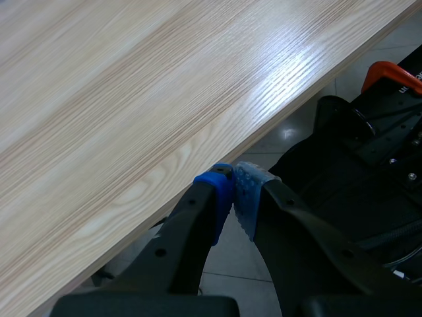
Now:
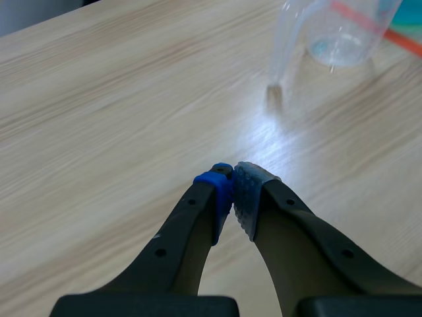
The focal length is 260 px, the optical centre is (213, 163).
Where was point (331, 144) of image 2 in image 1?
[211, 12]
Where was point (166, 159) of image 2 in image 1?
[97, 57]
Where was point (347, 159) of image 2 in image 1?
[220, 19]
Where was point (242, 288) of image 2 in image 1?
[137, 117]
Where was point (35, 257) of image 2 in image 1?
[20, 135]
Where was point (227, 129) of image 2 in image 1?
[139, 25]
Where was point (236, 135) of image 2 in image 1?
[144, 27]
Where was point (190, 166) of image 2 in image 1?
[112, 57]
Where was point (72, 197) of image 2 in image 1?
[40, 97]
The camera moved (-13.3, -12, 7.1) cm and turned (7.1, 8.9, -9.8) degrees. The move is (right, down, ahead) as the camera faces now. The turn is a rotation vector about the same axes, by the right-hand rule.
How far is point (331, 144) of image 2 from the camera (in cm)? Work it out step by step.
Same point in image 1: (211, 12)
Lens distortion: small
Corrected for the turn = (211, 12) rotated by (-7.1, -8.9, 9.8) degrees = (194, 50)
Disparity in x = 194 - 331 = -137 px
Pixels from centre = 194 - 213 = -19 px
Depth = (focal length * move right - pixels from centre * move ahead) / disparity = (260 * (-13.3) - (-19) * 7.1) / (-137) = (-3458 - (-134.9)) / (-137) = -3323.1 / (-137) = 24.3 cm
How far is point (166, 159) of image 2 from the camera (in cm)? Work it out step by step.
Same point in image 1: (97, 57)
Lens distortion: small
Corrected for the turn = (97, 57) rotated by (-7.1, -8.9, 9.8) degrees = (70, 64)
Disparity in x = 70 - 166 = -96 px
Pixels from centre = 70 - 213 = -143 px
Depth = (focal length * move right - pixels from centre * move ahead) / disparity = (260 * (-13.3) - (-143) * 7.1) / (-96) = (-3458 - (-1015.3)) / (-96) = -2442.7 / (-96) = 25.4 cm
